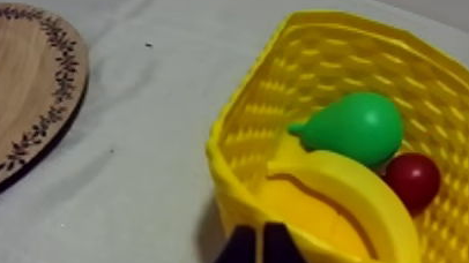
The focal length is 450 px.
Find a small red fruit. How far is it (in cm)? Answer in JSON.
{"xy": [411, 178], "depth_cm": 32.6}
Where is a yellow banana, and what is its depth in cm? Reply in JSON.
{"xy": [330, 173], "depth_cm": 33.0}
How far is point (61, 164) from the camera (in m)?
0.313
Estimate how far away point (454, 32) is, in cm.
58.7
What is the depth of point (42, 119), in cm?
32.8
